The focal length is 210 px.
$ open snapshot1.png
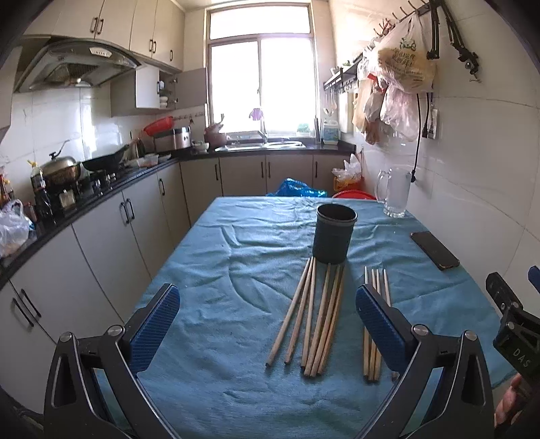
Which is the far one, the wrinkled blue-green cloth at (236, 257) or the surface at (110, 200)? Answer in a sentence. Looking at the wrinkled blue-green cloth at (236, 257) and the surface at (110, 200), the one further back is the surface at (110, 200).
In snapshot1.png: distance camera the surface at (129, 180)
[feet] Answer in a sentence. From where the picture was taken, the surface at (129, 180) is about 3.2 feet away.
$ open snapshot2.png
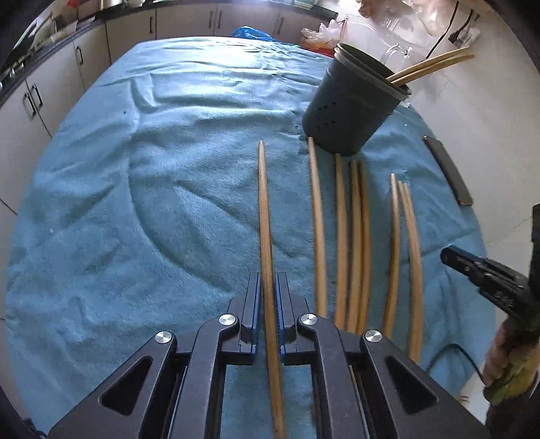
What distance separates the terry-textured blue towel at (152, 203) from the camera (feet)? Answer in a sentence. The terry-textured blue towel at (152, 203) appears at a camera distance of 0.4 feet.
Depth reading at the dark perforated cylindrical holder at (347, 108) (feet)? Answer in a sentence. The dark perforated cylindrical holder at (347, 108) has a depth from the camera of 0.5 feet.
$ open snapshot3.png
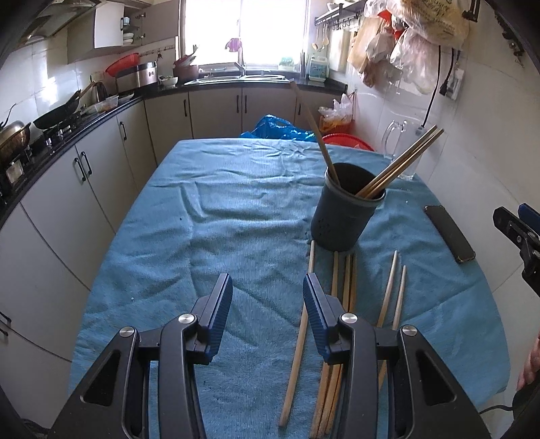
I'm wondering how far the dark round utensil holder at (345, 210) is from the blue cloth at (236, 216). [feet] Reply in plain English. Straight-line distance, the blue cloth at (236, 216) to the dark round utensil holder at (345, 210): 0.6 feet.
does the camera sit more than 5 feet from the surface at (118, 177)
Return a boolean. false
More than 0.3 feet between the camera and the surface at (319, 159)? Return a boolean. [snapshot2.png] true
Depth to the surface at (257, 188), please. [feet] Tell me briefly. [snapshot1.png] The depth of the surface at (257, 188) is 5.5 feet.
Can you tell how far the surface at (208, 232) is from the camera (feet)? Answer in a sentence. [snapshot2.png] Looking through the camera, the surface at (208, 232) is about 0.5 feet away.
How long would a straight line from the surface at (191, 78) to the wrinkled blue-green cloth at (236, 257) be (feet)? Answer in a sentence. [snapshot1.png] Between the surface at (191, 78) and the wrinkled blue-green cloth at (236, 257), the distance is 7.2 feet.
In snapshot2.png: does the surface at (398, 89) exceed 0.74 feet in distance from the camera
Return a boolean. false
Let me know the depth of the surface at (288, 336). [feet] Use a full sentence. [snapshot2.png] The distance between the camera and the surface at (288, 336) comes out to 0.2 feet.
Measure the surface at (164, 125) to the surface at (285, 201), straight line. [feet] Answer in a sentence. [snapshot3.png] distance from the surface at (164, 125) to the surface at (285, 201) is roughly 4.6 feet
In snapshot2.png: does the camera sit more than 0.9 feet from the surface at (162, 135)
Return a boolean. false
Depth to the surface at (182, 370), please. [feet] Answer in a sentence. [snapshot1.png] Relative to the camera, the surface at (182, 370) sits at a depth of 0.7 feet.
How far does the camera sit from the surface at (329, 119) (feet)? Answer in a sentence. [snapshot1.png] From the lens, the surface at (329, 119) is about 5.7 feet away.
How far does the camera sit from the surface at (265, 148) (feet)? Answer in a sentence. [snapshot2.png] The surface at (265, 148) appears at a camera distance of 0.6 feet.
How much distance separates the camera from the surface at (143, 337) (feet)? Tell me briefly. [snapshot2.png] The depth of the surface at (143, 337) is 0.3 feet.
